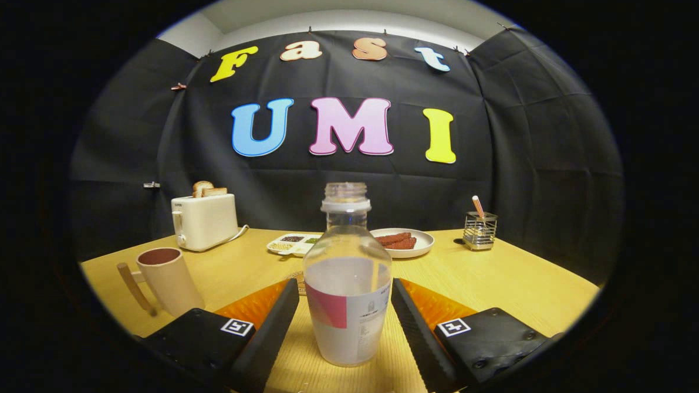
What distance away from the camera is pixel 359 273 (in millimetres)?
105

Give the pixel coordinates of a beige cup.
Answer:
(168, 277)

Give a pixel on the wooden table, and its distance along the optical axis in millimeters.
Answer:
[497, 284], 223 millimeters

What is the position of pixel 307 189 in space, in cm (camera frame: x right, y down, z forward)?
(-16.6, -3.2, 75.7)

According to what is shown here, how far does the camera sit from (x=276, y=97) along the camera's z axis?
0.739 metres

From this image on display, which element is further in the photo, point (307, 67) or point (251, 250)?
point (307, 67)

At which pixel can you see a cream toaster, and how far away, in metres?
(204, 220), 0.410 metres

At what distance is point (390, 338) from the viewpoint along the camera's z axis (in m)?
0.152

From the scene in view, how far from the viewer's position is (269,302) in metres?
0.099

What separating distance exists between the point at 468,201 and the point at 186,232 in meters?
1.048

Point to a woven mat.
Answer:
[300, 284]

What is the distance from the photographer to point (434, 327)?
0.223ft

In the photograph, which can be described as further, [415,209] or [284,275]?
[415,209]

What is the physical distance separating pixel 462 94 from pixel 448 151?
0.411m

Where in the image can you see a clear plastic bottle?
[347,288]

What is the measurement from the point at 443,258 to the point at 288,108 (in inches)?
33.78

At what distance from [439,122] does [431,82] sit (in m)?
0.266

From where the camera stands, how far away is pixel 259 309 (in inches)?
3.46

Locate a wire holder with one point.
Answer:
(479, 230)

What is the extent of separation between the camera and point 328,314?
10.4cm

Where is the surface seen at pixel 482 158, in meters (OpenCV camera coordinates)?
(0.627, -0.214, 0.734)

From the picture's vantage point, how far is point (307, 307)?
0.708 ft

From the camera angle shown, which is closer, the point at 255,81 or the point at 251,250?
the point at 251,250
